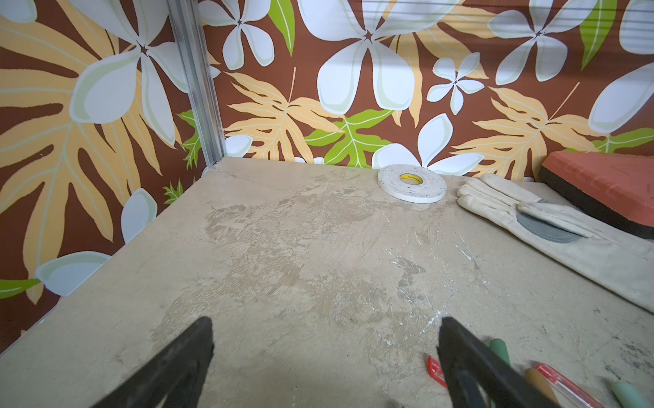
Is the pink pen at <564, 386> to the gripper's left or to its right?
right
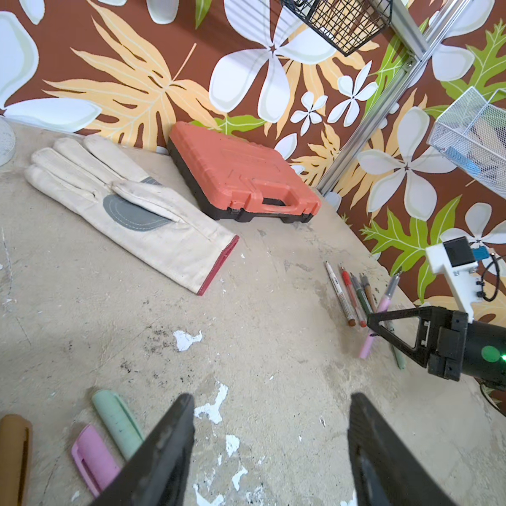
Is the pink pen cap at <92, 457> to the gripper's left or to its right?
left
